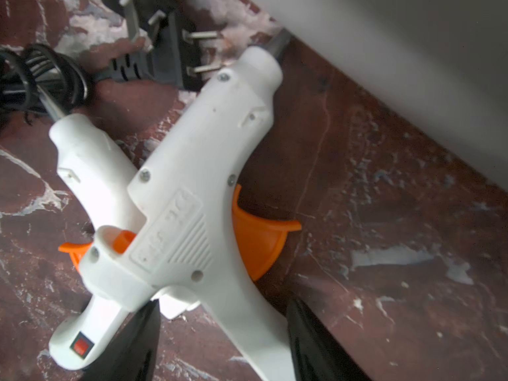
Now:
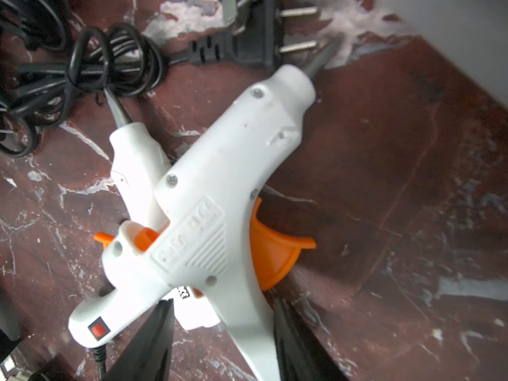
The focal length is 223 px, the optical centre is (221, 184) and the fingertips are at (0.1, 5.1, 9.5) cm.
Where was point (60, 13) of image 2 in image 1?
out of view
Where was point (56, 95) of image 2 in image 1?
out of view
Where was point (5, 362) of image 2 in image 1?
out of view
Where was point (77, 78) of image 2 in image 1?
out of view
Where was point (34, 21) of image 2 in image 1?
out of view
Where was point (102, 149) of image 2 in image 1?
[32, 168]
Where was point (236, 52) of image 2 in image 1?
[152, 72]
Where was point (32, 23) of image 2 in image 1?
out of view
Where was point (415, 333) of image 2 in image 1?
[340, 305]
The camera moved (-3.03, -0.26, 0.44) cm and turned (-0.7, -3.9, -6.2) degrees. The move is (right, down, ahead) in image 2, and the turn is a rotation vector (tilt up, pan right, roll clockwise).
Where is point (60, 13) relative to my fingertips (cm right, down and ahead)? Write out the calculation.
Same point in image 1: out of view, so can't triangulate
Estimated depth ~ 11.4 cm
Right of the camera ~ -8.3 cm
Down from the camera ~ -8.2 cm
Offset = (right, down, depth) - fingertips = (-8.3, -8.2, 11.4) - (0.1, 5.1, 9.5) = (-8.4, -13.3, 1.9) cm
If I closed now, would that point be between the fingertips? no
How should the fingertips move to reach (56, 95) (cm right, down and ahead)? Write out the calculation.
Same point in image 1: out of view, so can't triangulate
Estimated depth ~ 12.9 cm
Right of the camera ~ -9.6 cm
Down from the camera ~ -4.8 cm
Offset = (right, down, depth) - fingertips = (-9.6, -4.8, 12.9) - (0.1, 5.1, 9.5) = (-9.7, -9.9, 3.4) cm
If I closed now, would that point be between the fingertips? no
